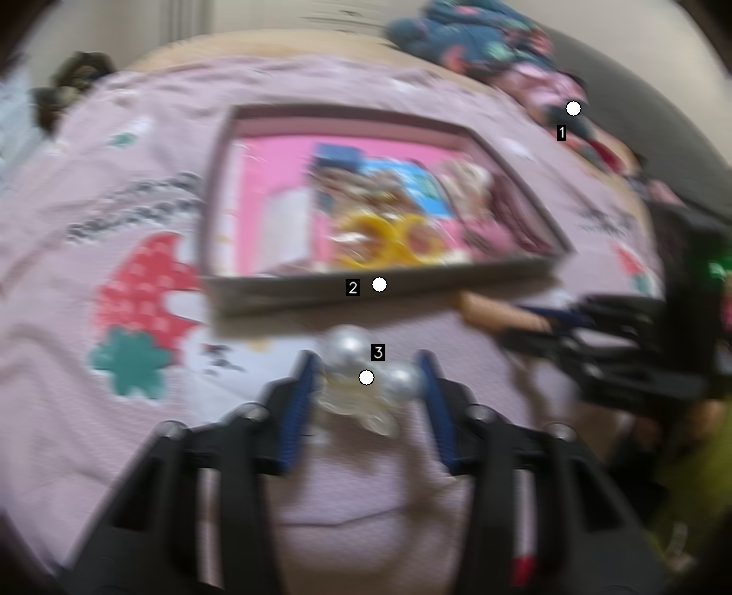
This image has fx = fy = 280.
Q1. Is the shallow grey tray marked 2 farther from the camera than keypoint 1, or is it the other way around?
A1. keypoint 1

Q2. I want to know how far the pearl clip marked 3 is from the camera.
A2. about 103 mm

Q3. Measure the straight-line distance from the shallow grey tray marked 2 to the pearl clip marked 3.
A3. about 66 mm

